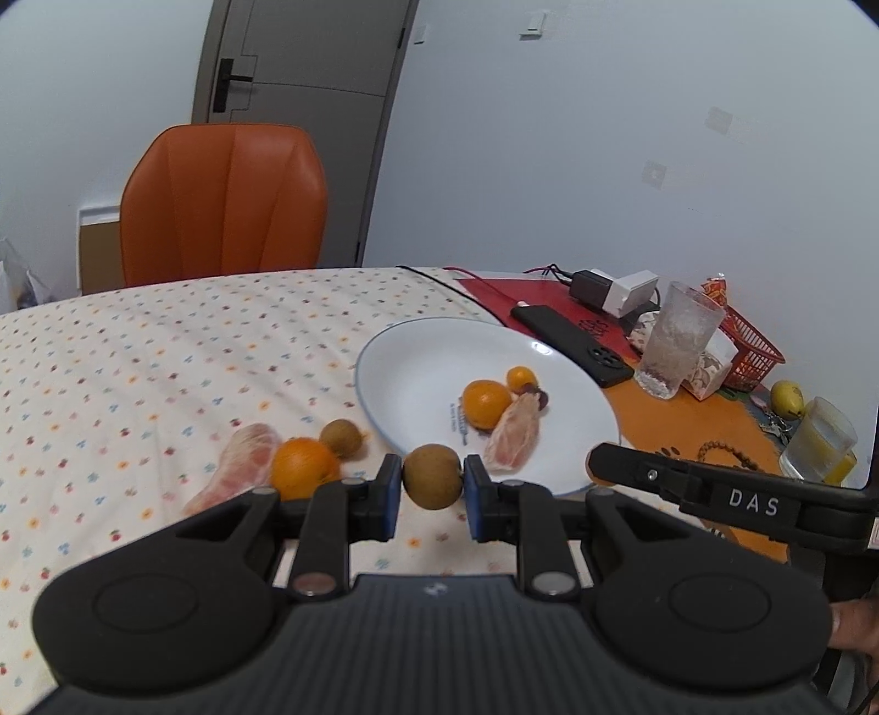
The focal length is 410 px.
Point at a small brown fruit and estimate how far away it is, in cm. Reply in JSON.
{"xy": [432, 470], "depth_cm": 14.2}
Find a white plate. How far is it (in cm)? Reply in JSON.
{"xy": [413, 373], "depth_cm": 34.3}
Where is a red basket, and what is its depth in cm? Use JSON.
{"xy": [758, 356], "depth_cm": 47.3}
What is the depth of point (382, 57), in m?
1.447
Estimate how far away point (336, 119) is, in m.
1.551
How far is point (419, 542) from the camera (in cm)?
22.6
